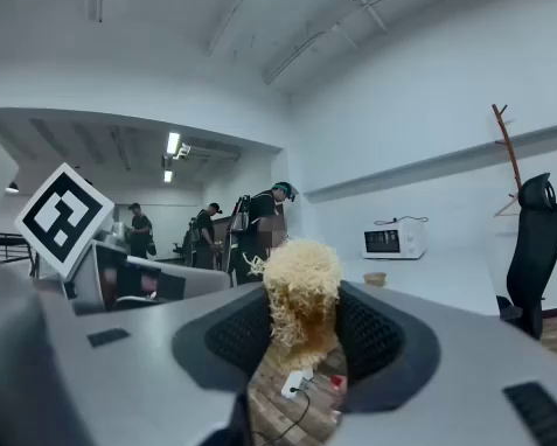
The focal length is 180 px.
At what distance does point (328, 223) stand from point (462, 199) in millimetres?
1445

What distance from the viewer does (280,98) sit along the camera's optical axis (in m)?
2.260

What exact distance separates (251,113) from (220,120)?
0.459 meters

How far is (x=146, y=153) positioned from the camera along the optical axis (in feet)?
12.808

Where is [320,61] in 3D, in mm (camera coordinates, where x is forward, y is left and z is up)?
(1681, -493, 2101)

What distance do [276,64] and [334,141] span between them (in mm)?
1464

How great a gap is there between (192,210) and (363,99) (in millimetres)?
5772

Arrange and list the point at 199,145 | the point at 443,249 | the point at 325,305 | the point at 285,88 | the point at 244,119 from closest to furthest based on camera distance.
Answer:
the point at 325,305 < the point at 443,249 < the point at 244,119 < the point at 285,88 < the point at 199,145

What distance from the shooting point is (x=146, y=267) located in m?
0.129

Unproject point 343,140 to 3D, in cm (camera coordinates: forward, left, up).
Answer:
(167.1, -69.5, 87.9)

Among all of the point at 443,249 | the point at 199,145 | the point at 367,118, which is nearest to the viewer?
the point at 443,249

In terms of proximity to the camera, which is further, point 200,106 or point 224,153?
point 224,153

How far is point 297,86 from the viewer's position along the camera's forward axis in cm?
218.5

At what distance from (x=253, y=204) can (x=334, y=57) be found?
7.055 feet

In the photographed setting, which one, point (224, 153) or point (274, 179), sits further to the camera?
point (224, 153)

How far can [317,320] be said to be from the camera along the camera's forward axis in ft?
0.347

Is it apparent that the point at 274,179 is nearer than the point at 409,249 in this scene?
No

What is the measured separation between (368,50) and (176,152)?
13.285 feet

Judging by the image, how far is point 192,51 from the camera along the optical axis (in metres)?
1.477

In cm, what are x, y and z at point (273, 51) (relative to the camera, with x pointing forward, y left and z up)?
(171.4, 14.2, 225.5)

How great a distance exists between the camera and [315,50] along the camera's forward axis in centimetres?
152.3

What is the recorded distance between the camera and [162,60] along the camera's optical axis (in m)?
1.310

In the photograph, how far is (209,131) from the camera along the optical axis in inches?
66.66
